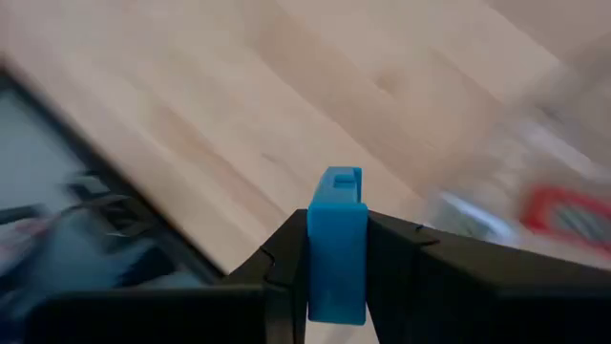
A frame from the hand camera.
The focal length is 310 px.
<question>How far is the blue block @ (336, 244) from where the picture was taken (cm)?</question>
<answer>Its depth is about 8.2cm.</answer>
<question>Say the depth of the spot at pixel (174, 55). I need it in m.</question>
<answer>Around 0.301m.</answer>
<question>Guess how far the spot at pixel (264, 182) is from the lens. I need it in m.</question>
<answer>Roughly 0.296m.</answer>
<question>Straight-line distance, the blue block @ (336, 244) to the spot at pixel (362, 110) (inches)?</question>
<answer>Somewhere around 7.9in.</answer>
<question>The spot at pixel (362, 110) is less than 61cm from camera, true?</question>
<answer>Yes.</answer>
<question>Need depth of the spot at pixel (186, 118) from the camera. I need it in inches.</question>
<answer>The camera is 12.1in from the spot at pixel (186, 118).</answer>
